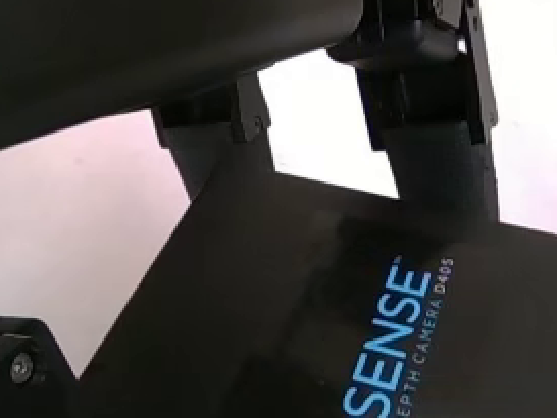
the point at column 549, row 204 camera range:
36.0 cm.
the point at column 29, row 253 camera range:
28.3 cm.
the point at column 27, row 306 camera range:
26.7 cm.
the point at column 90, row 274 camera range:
28.0 cm.
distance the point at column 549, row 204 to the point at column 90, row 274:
20.6 cm.
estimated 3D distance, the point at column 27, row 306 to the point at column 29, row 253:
2.3 cm.
